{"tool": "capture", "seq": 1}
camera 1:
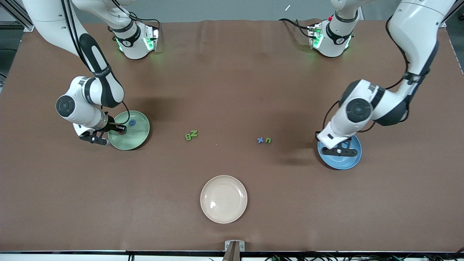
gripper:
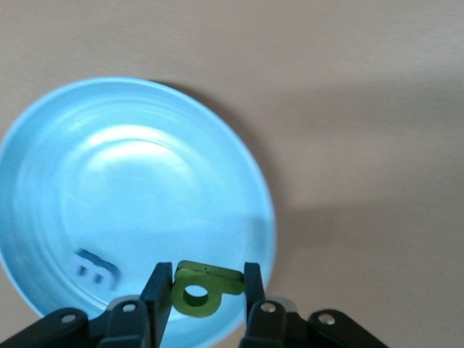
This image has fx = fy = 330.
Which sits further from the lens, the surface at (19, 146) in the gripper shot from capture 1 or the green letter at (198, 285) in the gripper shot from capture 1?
The surface at (19, 146) in the gripper shot from capture 1 is deeper.
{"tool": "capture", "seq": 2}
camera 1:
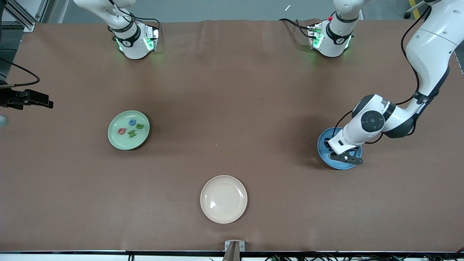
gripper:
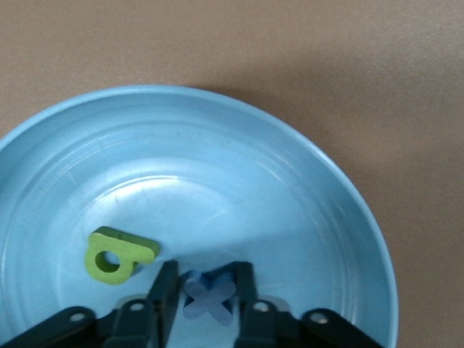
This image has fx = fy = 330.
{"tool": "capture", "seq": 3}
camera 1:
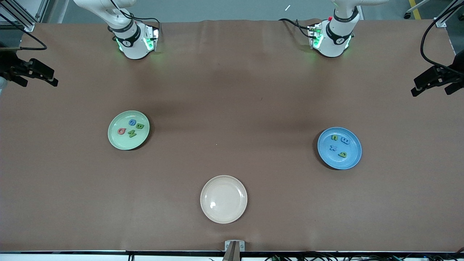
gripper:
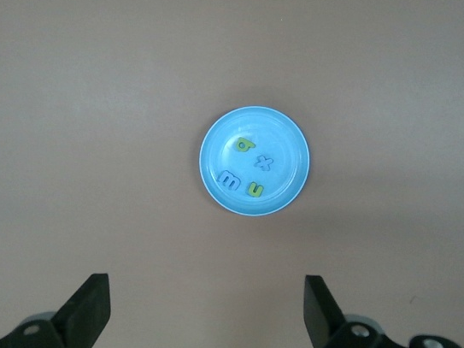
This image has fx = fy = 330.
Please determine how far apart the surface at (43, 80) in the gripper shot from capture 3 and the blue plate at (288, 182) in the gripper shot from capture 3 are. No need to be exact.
That's roughly 0.49 meters.
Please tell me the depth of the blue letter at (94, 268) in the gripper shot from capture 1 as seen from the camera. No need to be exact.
Somewhere near 0.25 meters.
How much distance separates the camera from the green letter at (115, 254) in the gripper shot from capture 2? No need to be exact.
Maybe 0.15 meters.
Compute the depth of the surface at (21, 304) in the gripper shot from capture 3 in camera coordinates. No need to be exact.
About 0.65 meters.
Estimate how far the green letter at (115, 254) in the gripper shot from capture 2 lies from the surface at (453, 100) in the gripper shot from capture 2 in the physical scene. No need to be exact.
Estimated: 0.17 meters.
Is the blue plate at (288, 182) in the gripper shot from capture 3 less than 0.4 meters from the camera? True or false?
False.
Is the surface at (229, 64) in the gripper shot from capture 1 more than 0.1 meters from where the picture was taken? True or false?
True.
